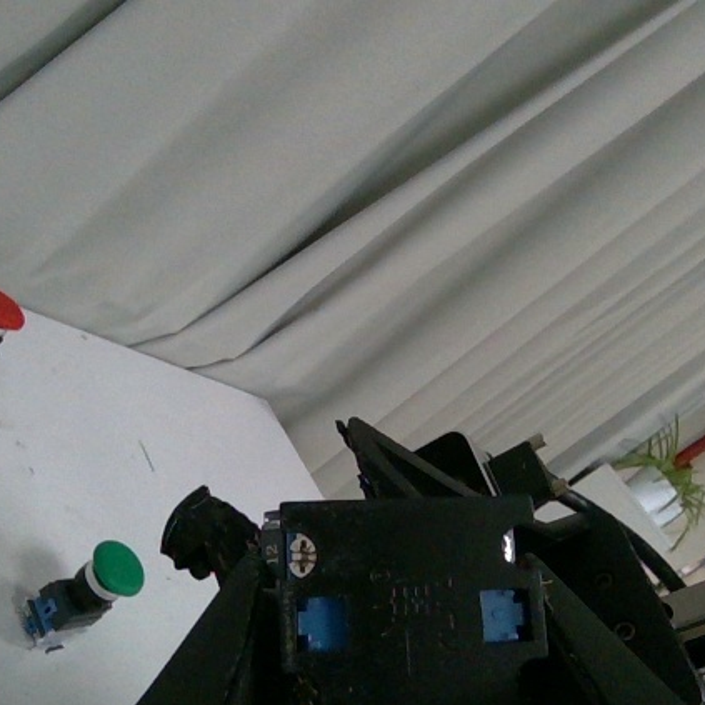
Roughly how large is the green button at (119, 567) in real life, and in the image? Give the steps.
Physical span ~ 3.3 cm
Opposite edges: (119, 542), (119, 594)
Apparent span = 594 - 542 = 52 px
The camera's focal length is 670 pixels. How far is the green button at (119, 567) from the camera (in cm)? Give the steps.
Distance from the camera = focal length * physical span / apparent span = 670 * 3.3 / 52 = 42.5 cm
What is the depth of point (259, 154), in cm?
60.6
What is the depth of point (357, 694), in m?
0.076
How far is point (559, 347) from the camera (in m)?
1.290
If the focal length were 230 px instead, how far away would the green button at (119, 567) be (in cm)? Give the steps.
Distance from the camera = focal length * physical span / apparent span = 230 * 3.3 / 52 = 14.6 cm
